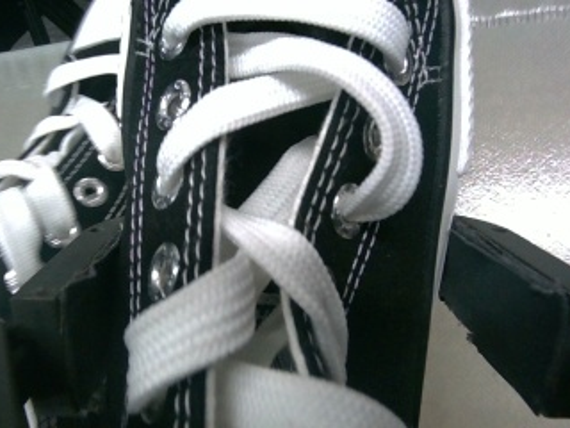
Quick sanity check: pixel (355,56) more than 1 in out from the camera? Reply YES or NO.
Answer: YES
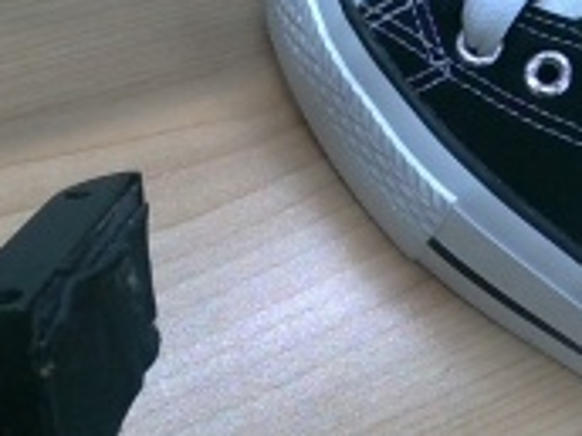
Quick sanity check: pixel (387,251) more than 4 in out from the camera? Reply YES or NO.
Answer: YES
